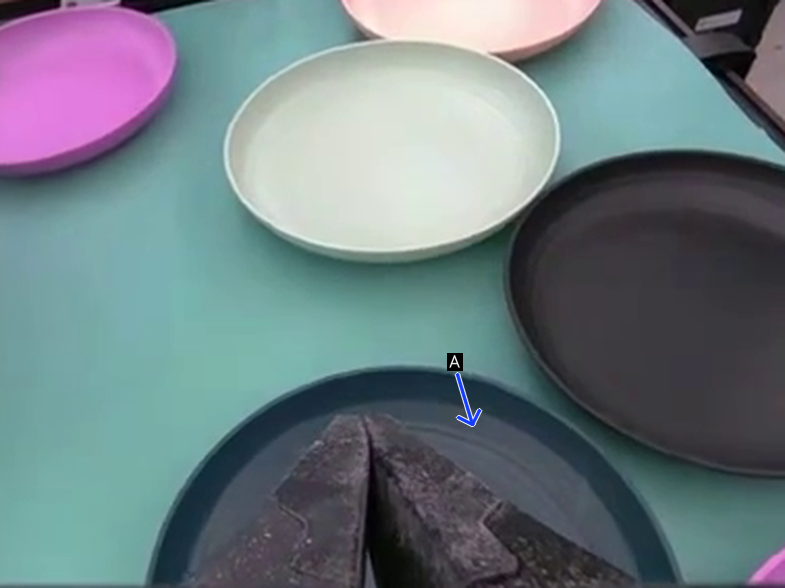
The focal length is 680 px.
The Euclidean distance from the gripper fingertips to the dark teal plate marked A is 19.8 centimetres.
